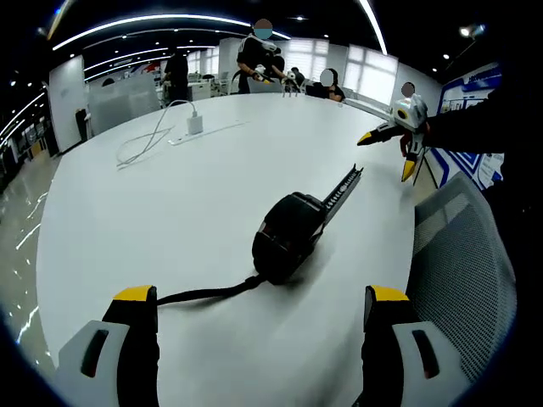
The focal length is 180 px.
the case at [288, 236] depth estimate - 14.5 centimeters
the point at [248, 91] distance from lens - 132.5 centimeters
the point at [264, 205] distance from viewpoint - 27.9 centimeters
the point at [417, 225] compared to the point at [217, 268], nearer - The point at [217, 268]
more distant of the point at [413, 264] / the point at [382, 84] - The point at [382, 84]
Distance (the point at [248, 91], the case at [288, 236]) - 157.5 centimeters
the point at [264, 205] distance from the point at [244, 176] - 8.5 centimeters
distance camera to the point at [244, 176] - 33.2 centimeters
